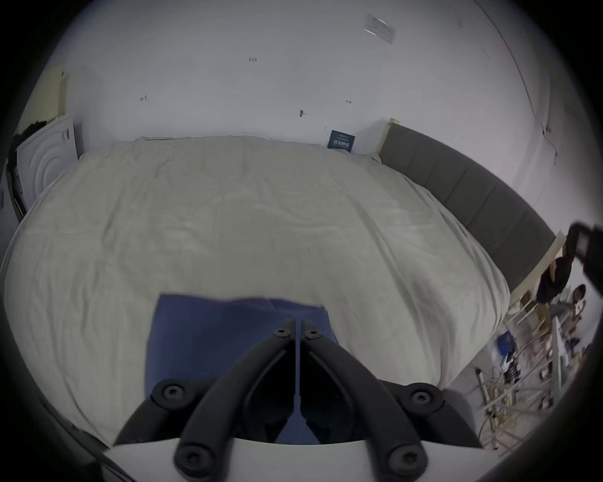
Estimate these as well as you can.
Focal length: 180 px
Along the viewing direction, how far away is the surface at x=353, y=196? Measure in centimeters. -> Somewhere near 49.4 centimeters.
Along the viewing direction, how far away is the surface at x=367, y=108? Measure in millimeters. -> It's about 910 millimeters away.
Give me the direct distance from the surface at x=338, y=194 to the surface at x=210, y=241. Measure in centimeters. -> approx 35.8 centimeters
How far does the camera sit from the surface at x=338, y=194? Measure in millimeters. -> Close to 482 millimeters.
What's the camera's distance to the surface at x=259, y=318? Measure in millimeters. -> Depth: 190 millimeters.
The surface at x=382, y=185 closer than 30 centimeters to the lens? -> nope
